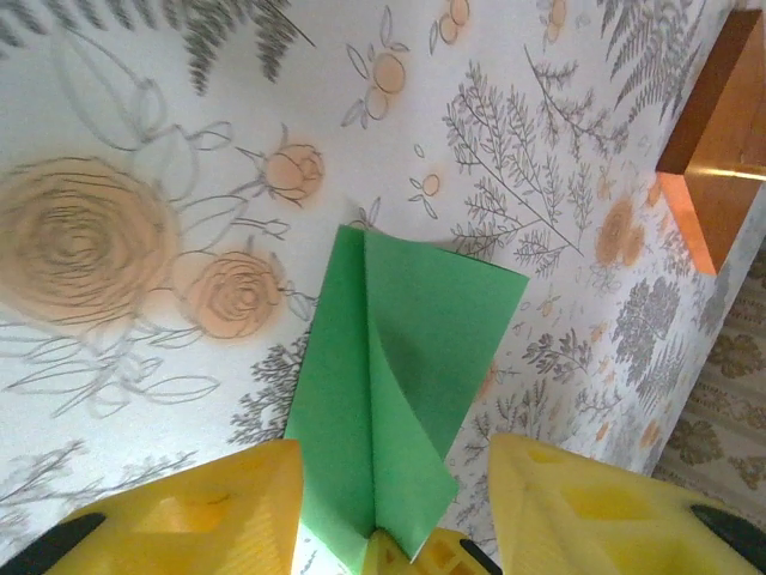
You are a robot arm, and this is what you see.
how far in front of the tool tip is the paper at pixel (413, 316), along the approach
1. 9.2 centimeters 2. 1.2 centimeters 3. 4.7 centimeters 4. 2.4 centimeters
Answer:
1
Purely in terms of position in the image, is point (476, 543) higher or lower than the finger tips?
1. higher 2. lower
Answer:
2
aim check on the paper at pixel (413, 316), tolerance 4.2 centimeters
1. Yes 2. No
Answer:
1
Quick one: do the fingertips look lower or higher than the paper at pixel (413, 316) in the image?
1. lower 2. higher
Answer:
1
